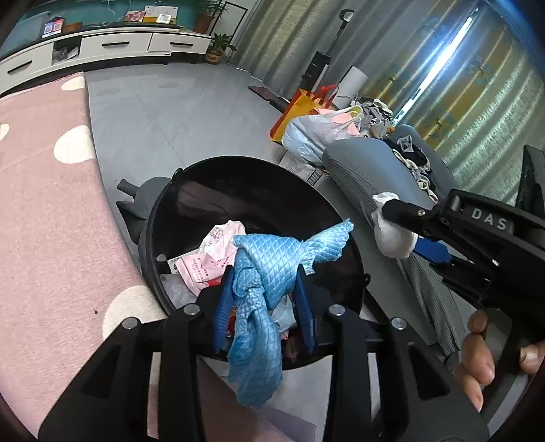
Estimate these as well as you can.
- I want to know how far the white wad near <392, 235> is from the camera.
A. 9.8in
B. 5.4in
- B
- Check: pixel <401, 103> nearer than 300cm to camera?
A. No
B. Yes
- B
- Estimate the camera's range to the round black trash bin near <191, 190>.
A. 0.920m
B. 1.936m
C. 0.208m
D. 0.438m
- C
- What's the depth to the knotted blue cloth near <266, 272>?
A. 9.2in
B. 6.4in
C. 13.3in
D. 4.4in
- D
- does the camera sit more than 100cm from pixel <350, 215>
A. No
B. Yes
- A
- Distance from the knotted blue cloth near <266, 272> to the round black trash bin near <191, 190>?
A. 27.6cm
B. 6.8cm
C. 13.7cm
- C
